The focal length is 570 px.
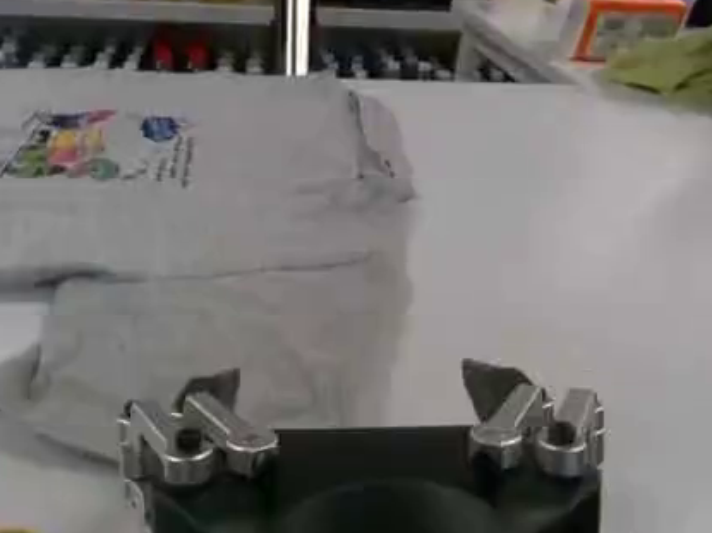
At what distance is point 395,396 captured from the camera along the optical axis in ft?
0.906

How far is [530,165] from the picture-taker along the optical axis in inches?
20.15

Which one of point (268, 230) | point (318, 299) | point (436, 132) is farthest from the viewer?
point (436, 132)

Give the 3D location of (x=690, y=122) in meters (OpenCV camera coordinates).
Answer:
(0.383, -0.165, 0.652)

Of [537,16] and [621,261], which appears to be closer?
[621,261]

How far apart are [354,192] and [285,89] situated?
0.780 ft

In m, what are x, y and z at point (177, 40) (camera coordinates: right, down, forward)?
(-0.452, -0.571, 1.413)

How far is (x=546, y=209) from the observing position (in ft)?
1.460

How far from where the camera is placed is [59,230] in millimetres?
360

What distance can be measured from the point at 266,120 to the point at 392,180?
160 millimetres

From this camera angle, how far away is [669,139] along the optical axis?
1.978ft

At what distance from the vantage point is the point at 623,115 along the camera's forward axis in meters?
0.656

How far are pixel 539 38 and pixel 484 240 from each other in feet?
2.289

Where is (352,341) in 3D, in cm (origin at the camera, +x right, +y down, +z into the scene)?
(-0.2, 4.0, 30.4)

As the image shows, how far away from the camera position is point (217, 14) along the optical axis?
127.2 centimetres

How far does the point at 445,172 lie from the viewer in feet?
1.594

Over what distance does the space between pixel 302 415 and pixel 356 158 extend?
279mm

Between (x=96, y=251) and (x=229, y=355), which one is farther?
(x=96, y=251)

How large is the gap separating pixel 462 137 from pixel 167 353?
14.74 inches

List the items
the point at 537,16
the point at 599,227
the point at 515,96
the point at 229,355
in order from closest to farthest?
the point at 229,355
the point at 599,227
the point at 515,96
the point at 537,16

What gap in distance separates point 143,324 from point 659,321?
11.72 inches

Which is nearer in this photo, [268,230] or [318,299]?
[318,299]

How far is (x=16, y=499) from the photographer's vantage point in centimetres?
21.6
